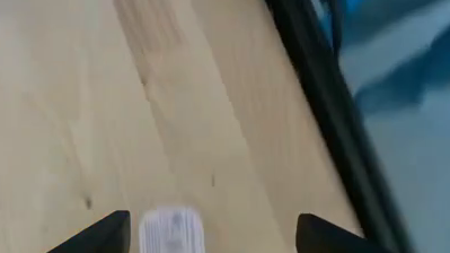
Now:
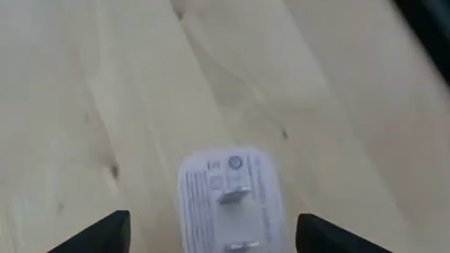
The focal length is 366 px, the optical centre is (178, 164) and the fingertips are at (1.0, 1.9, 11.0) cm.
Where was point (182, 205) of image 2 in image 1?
[141, 242]
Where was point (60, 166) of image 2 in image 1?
[45, 196]
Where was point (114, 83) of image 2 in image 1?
[90, 132]
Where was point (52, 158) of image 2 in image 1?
[39, 189]
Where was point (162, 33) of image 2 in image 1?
[129, 95]
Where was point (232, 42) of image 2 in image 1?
[182, 108]
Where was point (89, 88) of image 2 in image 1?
[70, 135]
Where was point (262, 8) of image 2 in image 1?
[206, 83]
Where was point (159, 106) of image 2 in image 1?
[124, 155]
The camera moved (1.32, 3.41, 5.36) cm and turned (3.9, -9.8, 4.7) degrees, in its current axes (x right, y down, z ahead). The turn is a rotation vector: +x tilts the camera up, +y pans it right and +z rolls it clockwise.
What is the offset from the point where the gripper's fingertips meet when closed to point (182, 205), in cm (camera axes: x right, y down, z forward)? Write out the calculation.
Match in image 1: (141, 242)
Lens distortion: small
Corrected for the turn = (141, 242) rotated by (-3.9, 9.8, -4.7) degrees = (211, 269)
Disparity in y = 269 − 205 = 64 px
Pixels from centre = 269 − 164 = 105 px
Depth = (focal length × move down − pixels from centre × move ahead) ÷ disparity = (366 × 3.41 − 105 × 5.36) ÷ 64 = (1248.06 − 562.8) ÷ 64 = 685.26 ÷ 64 = 10.7 cm
Right of the camera = (x − centre x) × depth ÷ focal length = (182 − 178) × 10.7 ÷ 366 = 0.1 cm
Down from the camera = (y − centre y) × depth ÷ focal length = (205 − 164) × 10.7 ÷ 366 = 1.2 cm
Offset = (right, down, depth) − fingertips = (0.1, 1.2, 10.7) − (1.0, 1.9, 11.0) = (-0.9, -0.7, -0.3) cm
Between the fingers? yes
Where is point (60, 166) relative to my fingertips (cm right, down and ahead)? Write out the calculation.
Match in image 1: (45, 196)
Lens distortion: small
Corrected for the turn = (45, 196) rotated by (-3.9, 9.8, -4.7) degrees = (115, 227)
Disparity in y = 227 − 166 = 61 px
Pixels from centre = 227 − 164 = 63 px
Depth = (focal length × move down − pixels from centre × move ahead) ÷ disparity = (366 × 3.41 − 63 × 5.36) ÷ 61 = (1248.06 − 337.68) ÷ 61 = 910.38 ÷ 61 = 14.9 cm
Right of the camera = (x − centre x) × depth ÷ focal length = (60 − 178) × 14.9 ÷ 366 = -4.8 cm
Down from the camera = (y − centre y) × depth ÷ focal length = (166 − 164) × 14.9 ÷ 366 = 0.1 cm
Offset = (right, down, depth) − fingertips = (-4.8, 0.1, 14.9) − (1.0, 1.9, 11.0) = (-5.8, -1.8, 3.9) cm
Between the fingers? no
